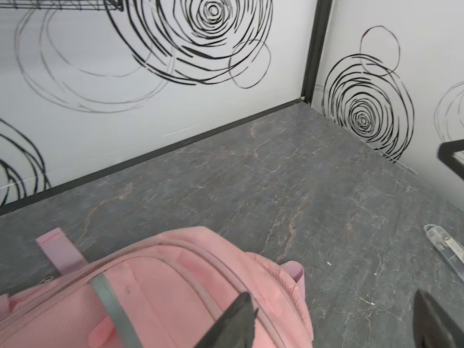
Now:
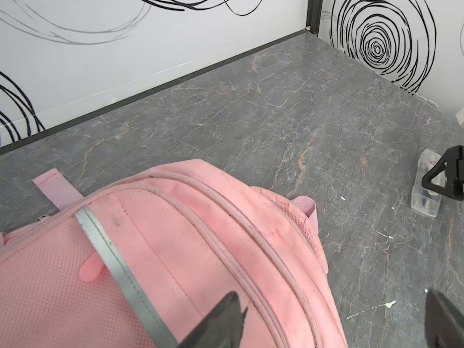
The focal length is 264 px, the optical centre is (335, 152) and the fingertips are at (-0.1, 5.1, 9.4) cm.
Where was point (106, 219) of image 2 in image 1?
[119, 286]
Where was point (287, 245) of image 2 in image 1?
[278, 312]
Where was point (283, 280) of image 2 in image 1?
[274, 346]
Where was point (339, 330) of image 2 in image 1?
out of view
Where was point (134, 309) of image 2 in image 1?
out of view
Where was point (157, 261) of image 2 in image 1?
[161, 327]
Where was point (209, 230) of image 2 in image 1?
[210, 297]
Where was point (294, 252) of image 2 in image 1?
[283, 319]
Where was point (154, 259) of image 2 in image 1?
[159, 325]
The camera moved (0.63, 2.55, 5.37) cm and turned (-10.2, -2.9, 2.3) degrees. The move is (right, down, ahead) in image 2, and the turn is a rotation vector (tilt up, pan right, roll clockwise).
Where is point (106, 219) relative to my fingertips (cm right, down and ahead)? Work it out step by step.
Match in image 1: (119, 286)
Lens distortion: small
Without the rotation = (119, 286) rotated by (10.2, 2.9, -2.3) degrees = (158, 235)
Disparity in x = 158 - 106 = 52 px
Pixels from centre = 158 - 335 = -177 px
Depth = (focal length * move right - pixels from centre * move ahead) / disparity = (264 * 0.63 - (-177) * 5.37) / 52 = (166.32 - (-950.49)) / 52 = 1116.81 / 52 = 21.5 cm
Right of the camera ~ -18.7 cm
Down from the camera ~ 5.1 cm
From the fingertips = (right, down, depth) - fingertips = (-18.7, 5.1, 21.5) - (-0.1, 5.1, 9.4) = (-18.6, 0.0, 12.1) cm
Between the fingers? no
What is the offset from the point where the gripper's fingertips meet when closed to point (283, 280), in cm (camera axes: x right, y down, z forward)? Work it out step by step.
Match in image 1: (274, 346)
Lens distortion: small, but non-square pixels can throw off triangulation
Depth ~ 21.8 cm
Right of the camera ~ -4.2 cm
Down from the camera ~ 9.9 cm
From the fingertips = (right, down, depth) - fingertips = (-4.2, 9.9, 21.8) - (-0.1, 5.1, 9.4) = (-4.1, 4.8, 12.4) cm
Between the fingers? no
